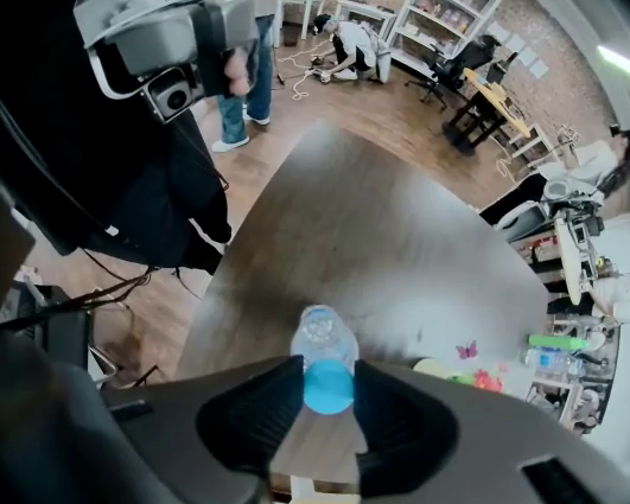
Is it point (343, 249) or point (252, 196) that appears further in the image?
point (252, 196)

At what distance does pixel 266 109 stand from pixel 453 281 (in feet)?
5.68

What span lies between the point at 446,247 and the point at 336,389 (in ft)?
1.56

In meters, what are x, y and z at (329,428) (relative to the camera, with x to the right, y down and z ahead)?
(0.021, 0.373, 0.274)

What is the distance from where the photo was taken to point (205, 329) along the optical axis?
0.29 m

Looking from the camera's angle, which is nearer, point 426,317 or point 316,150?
point 426,317

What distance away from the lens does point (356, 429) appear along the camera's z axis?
276mm

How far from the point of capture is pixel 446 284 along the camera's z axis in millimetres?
376

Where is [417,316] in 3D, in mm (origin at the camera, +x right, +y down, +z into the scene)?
(231, 144, 350)

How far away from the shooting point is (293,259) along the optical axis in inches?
13.77

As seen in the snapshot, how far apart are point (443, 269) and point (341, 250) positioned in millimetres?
274

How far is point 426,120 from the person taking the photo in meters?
1.79

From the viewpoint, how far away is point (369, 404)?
0.07 meters

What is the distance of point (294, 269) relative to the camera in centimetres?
34.5

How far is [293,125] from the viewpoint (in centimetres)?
144.7

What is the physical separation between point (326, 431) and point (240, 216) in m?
1.24

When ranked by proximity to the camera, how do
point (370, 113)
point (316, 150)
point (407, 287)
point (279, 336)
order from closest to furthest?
1. point (279, 336)
2. point (407, 287)
3. point (316, 150)
4. point (370, 113)

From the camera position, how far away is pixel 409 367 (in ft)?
1.05

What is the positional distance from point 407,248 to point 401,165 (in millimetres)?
245

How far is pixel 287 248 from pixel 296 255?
0.071 feet

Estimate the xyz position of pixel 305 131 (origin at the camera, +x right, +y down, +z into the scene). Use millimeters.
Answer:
(-101, -1070, 1446)

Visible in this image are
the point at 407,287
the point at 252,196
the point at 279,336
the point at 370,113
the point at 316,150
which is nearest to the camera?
the point at 279,336

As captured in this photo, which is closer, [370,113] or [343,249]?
[343,249]
